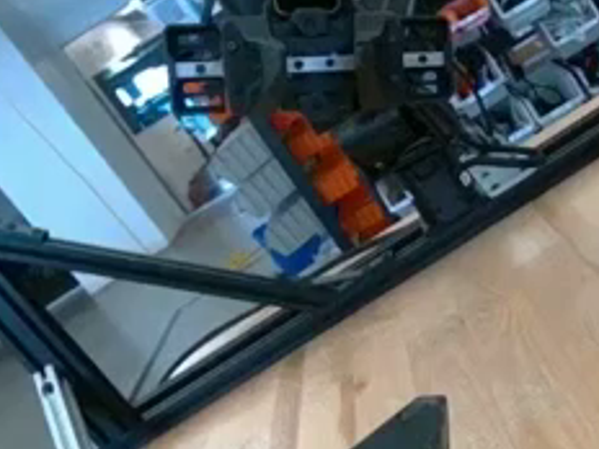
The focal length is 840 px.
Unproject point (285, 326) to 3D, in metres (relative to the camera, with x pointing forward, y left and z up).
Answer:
(0.775, 0.009, -0.093)

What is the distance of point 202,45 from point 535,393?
296 mm

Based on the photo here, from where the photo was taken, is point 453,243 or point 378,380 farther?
point 453,243

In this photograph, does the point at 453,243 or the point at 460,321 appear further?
the point at 453,243

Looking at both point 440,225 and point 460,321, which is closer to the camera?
point 460,321

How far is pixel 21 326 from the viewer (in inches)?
30.44

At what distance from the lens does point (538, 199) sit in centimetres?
70.8

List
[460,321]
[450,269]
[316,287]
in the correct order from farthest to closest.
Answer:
1. [316,287]
2. [450,269]
3. [460,321]

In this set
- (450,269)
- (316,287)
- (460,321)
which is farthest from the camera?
(316,287)

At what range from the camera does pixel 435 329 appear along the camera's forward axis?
602 mm

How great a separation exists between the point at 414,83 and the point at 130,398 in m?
0.44

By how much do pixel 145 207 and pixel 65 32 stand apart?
3.442 ft

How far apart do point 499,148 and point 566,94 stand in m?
1.84

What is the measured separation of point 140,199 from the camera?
17.102ft

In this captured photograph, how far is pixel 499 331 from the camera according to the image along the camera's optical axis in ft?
1.75

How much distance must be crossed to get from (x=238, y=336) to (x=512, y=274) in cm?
33.4

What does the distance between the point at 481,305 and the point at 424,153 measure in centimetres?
18.3

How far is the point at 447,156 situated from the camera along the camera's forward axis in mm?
726

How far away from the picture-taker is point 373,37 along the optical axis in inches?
21.30

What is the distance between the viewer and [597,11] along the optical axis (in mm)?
2379

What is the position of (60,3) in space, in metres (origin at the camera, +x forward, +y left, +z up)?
(5.047, 1.257, 1.201)

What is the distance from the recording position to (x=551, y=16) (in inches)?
94.60

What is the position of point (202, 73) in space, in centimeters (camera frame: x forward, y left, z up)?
(55.4, 5.6, 9.4)
